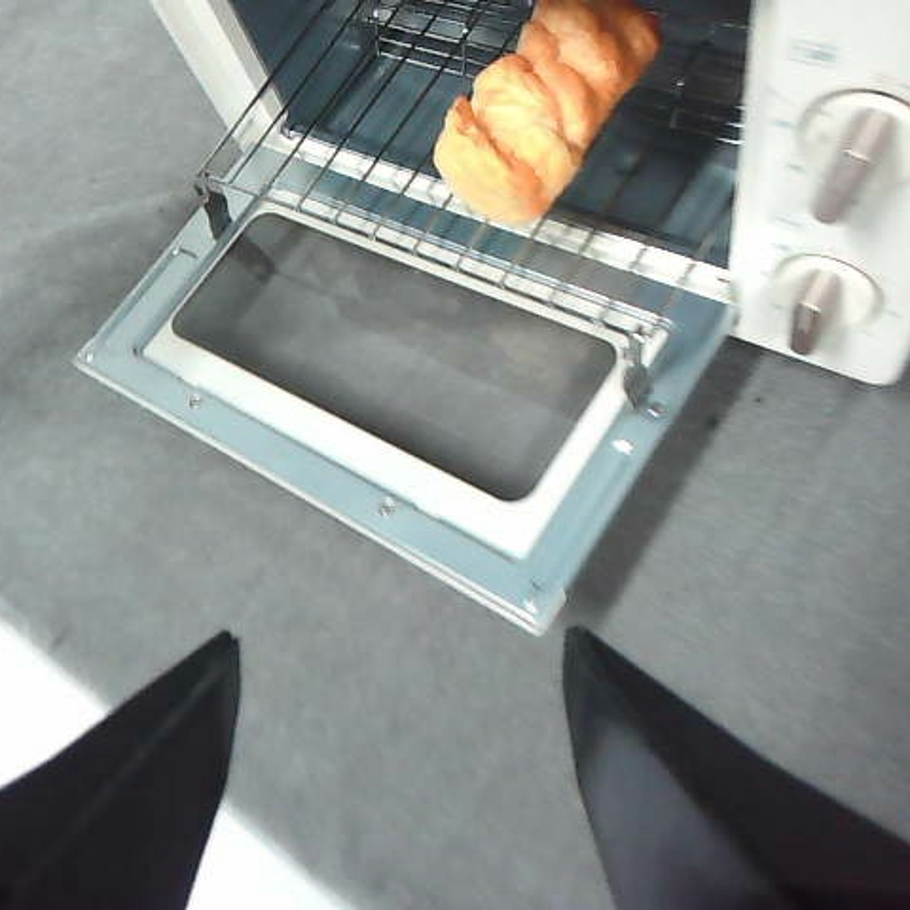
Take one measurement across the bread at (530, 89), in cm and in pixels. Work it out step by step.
True size ≈ 4.9 cm
Edge pixels: (491, 63), (595, 133)
Apparent size = sqrt((595 - 491)^2 + (133 - 63)^2) = 125 px
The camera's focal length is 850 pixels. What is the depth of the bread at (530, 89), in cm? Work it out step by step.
Depth = focal length * true size / apparent size = 850 * 4.9 / 125 = 33.3 cm
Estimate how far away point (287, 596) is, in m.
0.41
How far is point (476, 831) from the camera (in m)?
0.34
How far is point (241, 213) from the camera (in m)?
0.48
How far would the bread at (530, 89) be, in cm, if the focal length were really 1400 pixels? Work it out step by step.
Depth = focal length * true size / apparent size = 1400 * 4.9 / 125 = 54.9 cm
